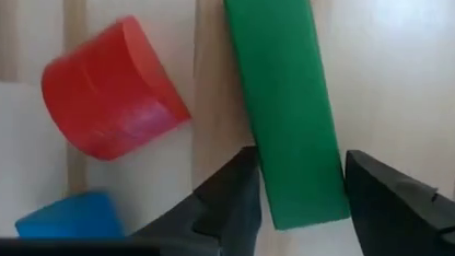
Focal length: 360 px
- aim check on the green bar, tolerance 0.01 meters
(Y/N)
- N
- Distance of the red cylinder from the lens, in m? Answer in a sentence.
- The estimated depth of the red cylinder from the camera is 0.100 meters.
- For the TCP to reach the blue block, what translation is needed in the TCP frame, in m? Answer in a sentence.
- The hand-frame displacement from the fingertips to the blue block is 0.073 meters left, 0.015 meters down and 0.007 meters back.
- How far does the green bar lie from the point of view of this shot, in m? Answer in a sentence.
- The depth at the green bar is 0.102 meters.
